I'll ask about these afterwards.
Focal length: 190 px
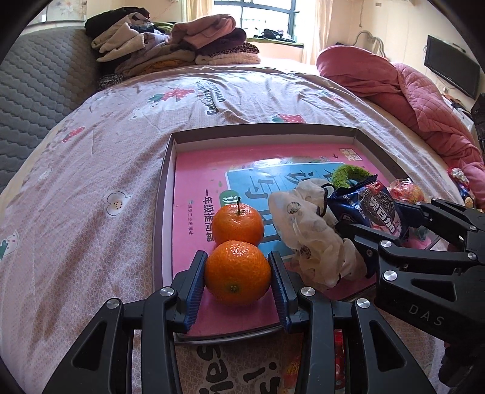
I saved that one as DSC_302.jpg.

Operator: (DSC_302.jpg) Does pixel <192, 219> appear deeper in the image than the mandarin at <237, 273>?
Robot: Yep.
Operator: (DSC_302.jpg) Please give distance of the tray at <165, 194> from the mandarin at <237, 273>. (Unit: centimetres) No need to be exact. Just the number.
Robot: 11
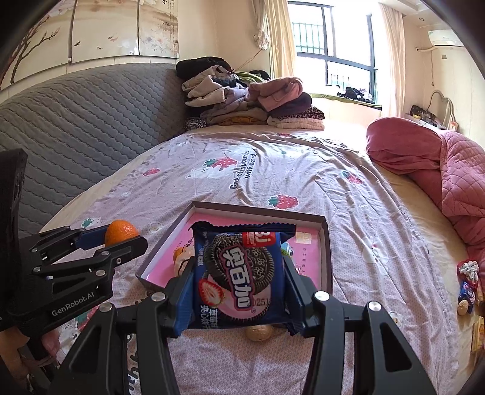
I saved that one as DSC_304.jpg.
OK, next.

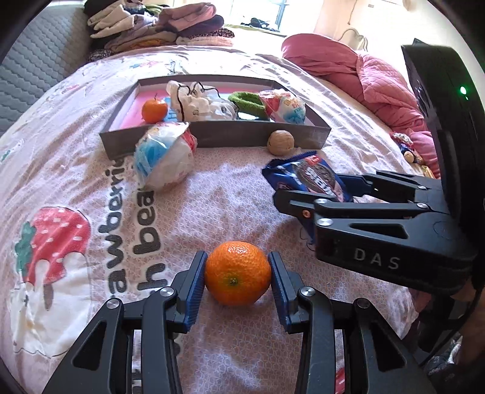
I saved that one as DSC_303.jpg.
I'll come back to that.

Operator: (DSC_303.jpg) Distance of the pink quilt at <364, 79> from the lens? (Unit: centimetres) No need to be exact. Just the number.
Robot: 50
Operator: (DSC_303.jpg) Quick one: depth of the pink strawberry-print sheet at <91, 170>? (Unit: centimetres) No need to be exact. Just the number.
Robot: 15
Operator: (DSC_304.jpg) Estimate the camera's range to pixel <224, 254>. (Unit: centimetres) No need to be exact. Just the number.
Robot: 10
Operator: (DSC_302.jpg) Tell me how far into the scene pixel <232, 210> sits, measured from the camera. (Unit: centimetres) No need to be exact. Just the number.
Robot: 14
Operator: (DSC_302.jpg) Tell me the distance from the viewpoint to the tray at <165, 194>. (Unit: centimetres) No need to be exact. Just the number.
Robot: 16
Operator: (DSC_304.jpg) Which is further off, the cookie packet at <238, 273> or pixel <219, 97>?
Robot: pixel <219, 97>
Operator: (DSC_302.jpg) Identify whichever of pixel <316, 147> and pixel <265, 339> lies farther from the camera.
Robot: pixel <316, 147>
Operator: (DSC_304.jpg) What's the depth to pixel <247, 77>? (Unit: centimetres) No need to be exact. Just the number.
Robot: 145
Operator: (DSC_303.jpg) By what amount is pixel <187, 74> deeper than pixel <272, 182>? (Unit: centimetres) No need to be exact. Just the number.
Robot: 23
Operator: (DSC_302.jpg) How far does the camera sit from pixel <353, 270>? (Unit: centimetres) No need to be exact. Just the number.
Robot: 10
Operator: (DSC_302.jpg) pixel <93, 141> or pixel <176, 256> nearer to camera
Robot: pixel <176, 256>
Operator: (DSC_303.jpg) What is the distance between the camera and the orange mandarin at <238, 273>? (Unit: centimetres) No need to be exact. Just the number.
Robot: 10
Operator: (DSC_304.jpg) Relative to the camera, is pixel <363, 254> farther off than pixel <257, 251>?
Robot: Yep.
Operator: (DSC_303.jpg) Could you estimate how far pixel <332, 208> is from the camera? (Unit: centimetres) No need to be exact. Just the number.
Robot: 9
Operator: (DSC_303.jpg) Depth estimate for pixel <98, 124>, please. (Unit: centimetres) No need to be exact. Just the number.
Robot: 21
